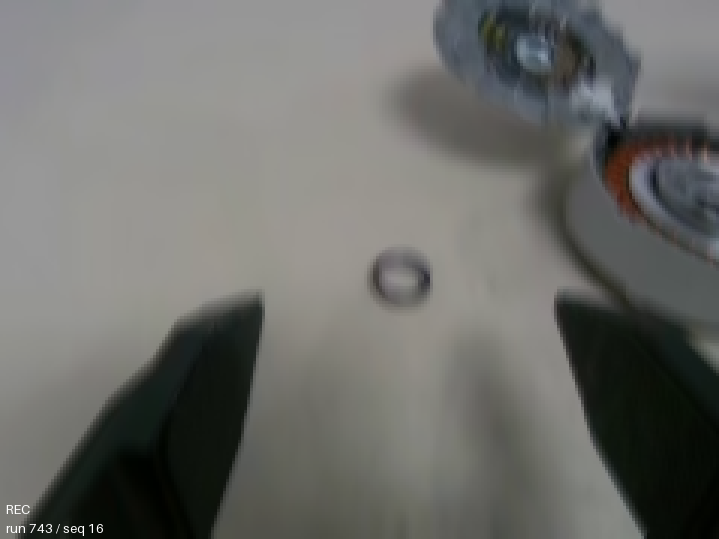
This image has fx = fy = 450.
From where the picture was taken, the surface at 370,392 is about 12.0cm away.
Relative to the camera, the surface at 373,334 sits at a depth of 13.2cm.
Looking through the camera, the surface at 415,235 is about 16.0cm away.
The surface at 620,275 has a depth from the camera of 14.1cm.
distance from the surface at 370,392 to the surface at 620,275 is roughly 8.9cm
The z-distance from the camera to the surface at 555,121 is 16.5cm.
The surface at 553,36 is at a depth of 19.6cm.
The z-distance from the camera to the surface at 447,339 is 13.2cm.
